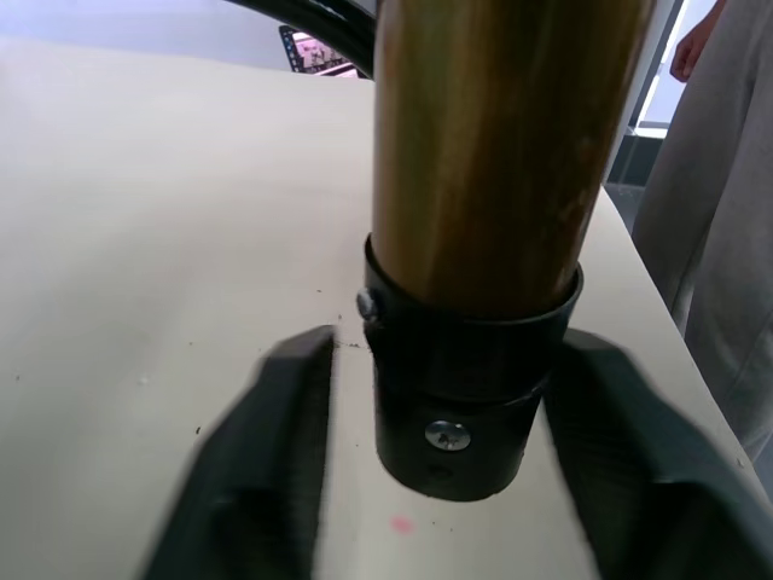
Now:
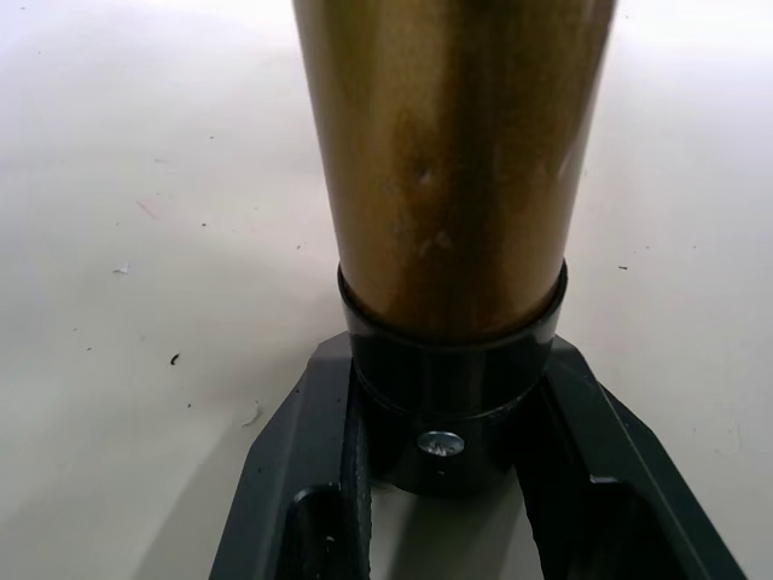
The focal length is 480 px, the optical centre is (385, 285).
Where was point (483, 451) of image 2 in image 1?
on the gripper
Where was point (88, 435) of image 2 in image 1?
[159, 504]
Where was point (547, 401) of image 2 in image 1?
on the gripper
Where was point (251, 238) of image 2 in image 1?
[231, 363]
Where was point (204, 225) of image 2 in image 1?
[194, 358]
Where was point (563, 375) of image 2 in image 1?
on the gripper
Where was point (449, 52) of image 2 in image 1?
on the gripper
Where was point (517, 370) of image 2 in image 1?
on the gripper
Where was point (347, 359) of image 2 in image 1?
on the gripper
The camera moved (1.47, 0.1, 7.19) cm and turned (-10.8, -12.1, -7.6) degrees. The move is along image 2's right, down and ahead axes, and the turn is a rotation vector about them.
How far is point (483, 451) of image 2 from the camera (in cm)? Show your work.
Match in image 1: it moves with the camera, so can't triangulate
Depth ≈ 7.1 cm
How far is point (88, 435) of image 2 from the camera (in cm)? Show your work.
Match in image 1: (159, 504)
Lens distortion: small
With the camera's turn undone = (159, 504) rotated by (10.8, 12.1, 7.6) degrees = (265, 370)
Parallax in x = 265 − 88 = 177 px
Pixels from centre = 265 − 385 = -120 px
Depth = (focal length × move right − pixels from centre × move ahead) ÷ parallax = (480 × 1.47 − (-120) × 7.19) ÷ 177 = (705.6 − (-862.8)) ÷ 177 = 1568.4 ÷ 177 = 8.9 cm
